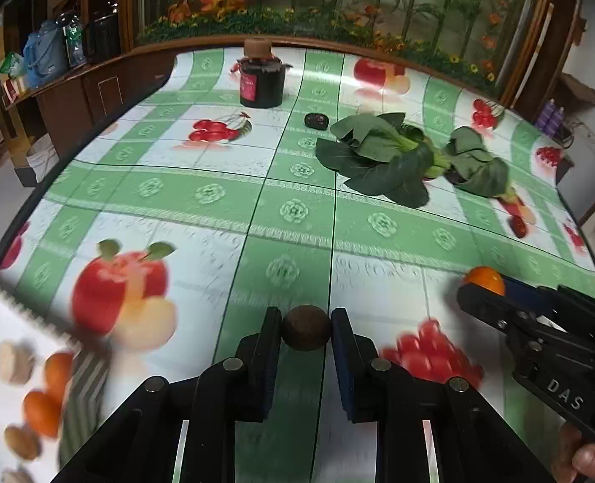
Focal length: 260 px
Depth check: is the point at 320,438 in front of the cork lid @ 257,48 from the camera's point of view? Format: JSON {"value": true}
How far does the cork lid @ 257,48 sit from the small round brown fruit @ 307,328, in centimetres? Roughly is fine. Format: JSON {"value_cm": 30}
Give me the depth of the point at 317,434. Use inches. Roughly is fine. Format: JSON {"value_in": 4}
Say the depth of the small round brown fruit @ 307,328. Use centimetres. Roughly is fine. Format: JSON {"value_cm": 11}
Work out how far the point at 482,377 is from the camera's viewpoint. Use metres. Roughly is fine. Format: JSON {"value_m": 0.12}
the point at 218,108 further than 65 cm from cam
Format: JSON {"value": false}
